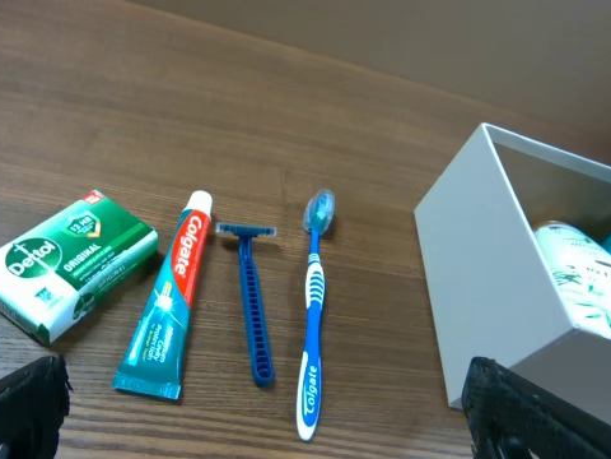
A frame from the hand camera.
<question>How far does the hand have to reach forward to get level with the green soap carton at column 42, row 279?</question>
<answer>Approx. 10.9 centimetres</answer>
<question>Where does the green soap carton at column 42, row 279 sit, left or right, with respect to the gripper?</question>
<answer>Left</answer>
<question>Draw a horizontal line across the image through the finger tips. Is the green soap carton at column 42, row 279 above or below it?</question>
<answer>Above</answer>
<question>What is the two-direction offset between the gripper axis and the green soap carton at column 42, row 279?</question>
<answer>11.7 centimetres left, 4.5 centimetres down</answer>
